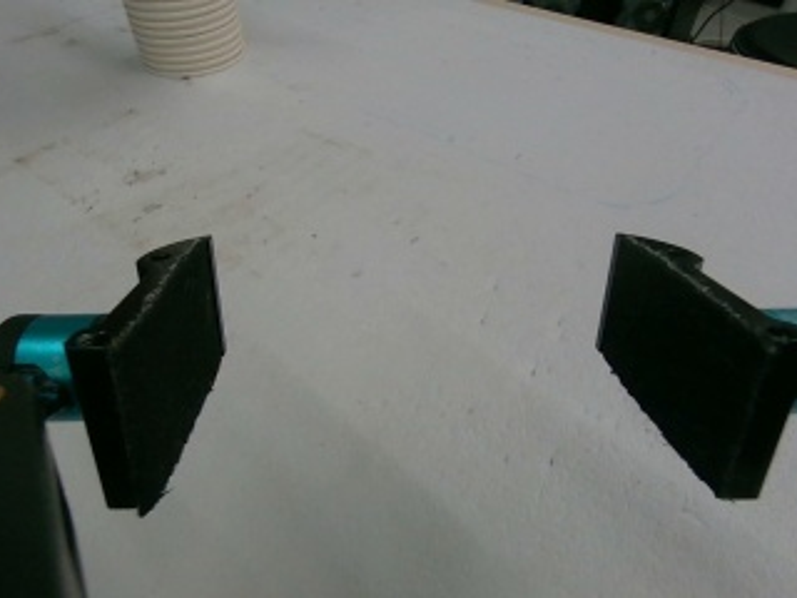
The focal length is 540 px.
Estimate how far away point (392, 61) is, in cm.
37.1
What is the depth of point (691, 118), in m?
0.306
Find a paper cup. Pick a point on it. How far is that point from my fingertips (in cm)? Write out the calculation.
Where the fingertips would meet: at (411, 330), depth ~ 11.2 cm
Paper cup: at (188, 31), depth ~ 34.6 cm
Forward = object depth - fingertip depth = 34.6 - 11.2 = 23.4 cm
Right of the fingertips ~ -12.4 cm
Down from the fingertips ~ -17.8 cm
Straight-line distance = sqrt(forward**2 + right**2 + down**2) = sqrt(23.4**2 + (-12.4)**2 + (-17.8)**2) = 31.9 cm
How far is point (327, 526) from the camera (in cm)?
15.2
